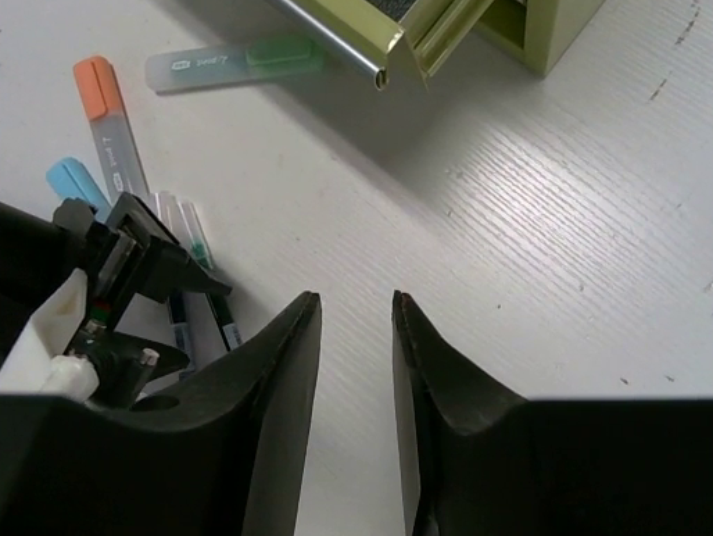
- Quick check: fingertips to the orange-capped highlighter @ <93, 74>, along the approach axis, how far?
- Around 22.7 centimetres forward.
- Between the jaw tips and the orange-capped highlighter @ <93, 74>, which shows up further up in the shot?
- In the shot, the orange-capped highlighter @ <93, 74> appears further up.
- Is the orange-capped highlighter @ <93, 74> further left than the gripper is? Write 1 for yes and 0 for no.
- 1
